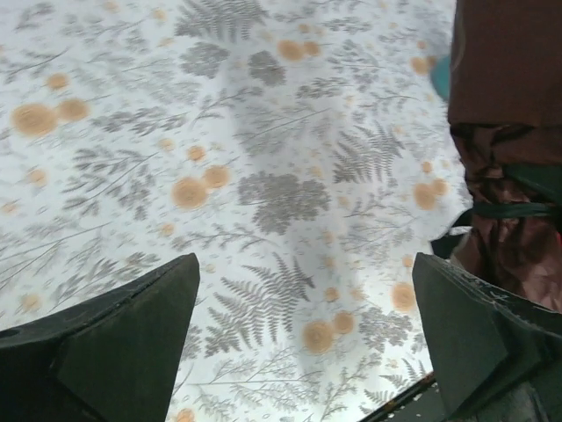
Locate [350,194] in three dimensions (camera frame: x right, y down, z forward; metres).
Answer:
(0.104, -0.024, 0.551)

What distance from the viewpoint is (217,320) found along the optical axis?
17.20 inches

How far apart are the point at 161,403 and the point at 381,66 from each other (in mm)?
659

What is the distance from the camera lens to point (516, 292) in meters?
0.257

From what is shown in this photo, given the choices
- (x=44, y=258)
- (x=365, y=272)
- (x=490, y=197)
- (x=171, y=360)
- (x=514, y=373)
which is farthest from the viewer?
(x=365, y=272)

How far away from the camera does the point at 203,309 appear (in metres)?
0.435

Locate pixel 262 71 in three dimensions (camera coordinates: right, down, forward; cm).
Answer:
(-2.7, -20.5, 56.3)

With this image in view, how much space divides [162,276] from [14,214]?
37.3cm

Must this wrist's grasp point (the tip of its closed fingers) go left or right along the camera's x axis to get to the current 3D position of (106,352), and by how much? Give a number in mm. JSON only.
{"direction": "left", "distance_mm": 48}

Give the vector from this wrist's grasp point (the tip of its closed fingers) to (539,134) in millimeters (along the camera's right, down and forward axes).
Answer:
(145, -66, 65)

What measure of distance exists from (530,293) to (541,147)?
111mm

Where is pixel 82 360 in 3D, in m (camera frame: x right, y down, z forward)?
(-0.039, 0.029, 0.076)

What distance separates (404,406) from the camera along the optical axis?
479 mm

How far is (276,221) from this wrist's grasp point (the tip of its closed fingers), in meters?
0.349

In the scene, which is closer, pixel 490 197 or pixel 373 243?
pixel 490 197

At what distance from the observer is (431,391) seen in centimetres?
49.6

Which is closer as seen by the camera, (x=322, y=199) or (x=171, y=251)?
(x=171, y=251)

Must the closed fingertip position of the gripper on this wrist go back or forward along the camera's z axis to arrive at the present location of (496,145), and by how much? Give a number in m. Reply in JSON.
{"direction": "forward", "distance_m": 0.086}

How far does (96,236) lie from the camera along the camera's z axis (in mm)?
423

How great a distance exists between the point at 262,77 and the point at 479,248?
0.406m

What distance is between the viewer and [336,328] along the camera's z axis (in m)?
0.481

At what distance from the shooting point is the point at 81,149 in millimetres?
445

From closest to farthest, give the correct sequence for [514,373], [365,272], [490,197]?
[514,373]
[490,197]
[365,272]

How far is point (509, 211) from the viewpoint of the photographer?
255 millimetres

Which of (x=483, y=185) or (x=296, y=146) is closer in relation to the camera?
(x=483, y=185)

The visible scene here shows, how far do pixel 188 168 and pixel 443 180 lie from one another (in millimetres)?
415

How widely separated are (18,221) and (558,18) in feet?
1.580
